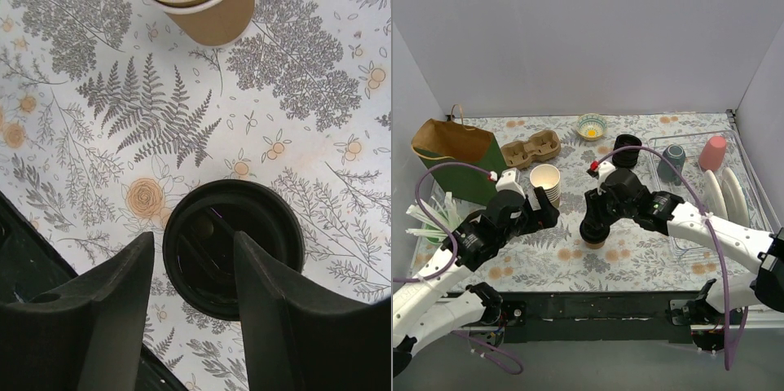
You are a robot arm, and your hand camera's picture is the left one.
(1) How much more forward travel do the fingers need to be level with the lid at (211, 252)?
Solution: 1.8 centimetres
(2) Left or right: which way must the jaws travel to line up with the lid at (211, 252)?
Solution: right
